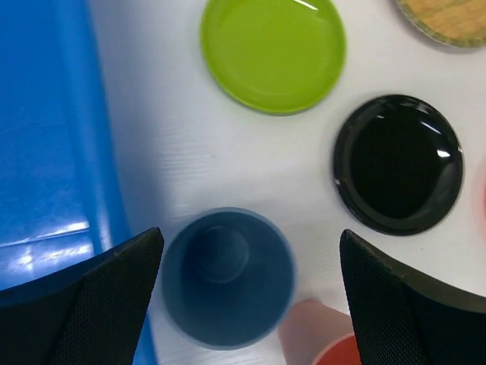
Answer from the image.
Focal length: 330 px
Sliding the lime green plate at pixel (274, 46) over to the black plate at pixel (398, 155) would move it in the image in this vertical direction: down.
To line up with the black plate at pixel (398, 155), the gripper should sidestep right.
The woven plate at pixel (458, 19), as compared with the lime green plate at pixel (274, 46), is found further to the right in the image.
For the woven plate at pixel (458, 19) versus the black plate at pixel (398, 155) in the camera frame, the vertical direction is up.
